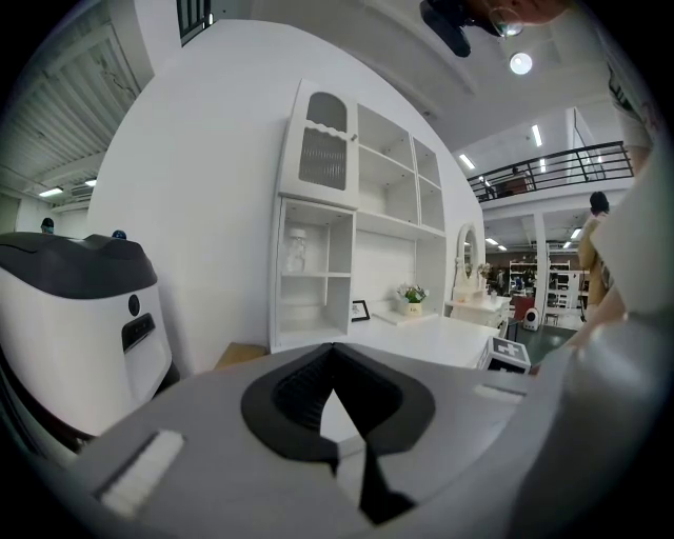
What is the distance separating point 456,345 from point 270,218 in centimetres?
96.1

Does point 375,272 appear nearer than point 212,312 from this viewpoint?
No

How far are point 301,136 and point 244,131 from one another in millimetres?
429

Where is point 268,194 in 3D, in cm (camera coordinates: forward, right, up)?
(68.3, -32.1, 35.1)

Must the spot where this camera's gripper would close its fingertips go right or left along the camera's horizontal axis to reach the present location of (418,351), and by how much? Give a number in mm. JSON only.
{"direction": "right", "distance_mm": 281}

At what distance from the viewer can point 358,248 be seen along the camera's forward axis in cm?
89.8

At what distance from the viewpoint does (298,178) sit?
0.482 metres

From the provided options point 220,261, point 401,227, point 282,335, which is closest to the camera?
point 282,335

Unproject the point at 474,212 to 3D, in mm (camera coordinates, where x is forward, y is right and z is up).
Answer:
(1793, 2002, 806)

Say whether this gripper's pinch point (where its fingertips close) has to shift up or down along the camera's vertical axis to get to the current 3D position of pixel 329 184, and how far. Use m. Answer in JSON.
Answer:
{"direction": "up", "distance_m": 0.352}

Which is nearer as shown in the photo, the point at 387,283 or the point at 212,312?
the point at 212,312

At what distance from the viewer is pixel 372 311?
923 millimetres

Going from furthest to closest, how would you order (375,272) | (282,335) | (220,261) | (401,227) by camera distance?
(375,272) > (401,227) > (220,261) > (282,335)

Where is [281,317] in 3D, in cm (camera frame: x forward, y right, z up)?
(70.0, -25.1, -23.2)

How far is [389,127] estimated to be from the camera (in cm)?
74.9

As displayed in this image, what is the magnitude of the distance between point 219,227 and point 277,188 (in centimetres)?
35.3

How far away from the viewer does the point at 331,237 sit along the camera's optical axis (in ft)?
2.521

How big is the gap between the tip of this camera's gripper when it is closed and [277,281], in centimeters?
42.0

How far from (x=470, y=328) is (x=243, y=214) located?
124.1 centimetres

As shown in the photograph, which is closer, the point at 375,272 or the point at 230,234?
the point at 230,234

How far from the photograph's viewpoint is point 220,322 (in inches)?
23.88

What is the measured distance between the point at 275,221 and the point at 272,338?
0.385 m

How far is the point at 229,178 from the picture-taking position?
60.1cm

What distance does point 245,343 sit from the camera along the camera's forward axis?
2.084 feet

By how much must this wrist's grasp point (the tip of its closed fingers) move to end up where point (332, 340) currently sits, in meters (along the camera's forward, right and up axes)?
(0.451, -0.021, -0.219)

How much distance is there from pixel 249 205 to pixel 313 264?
415 mm

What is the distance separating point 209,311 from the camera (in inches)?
23.07
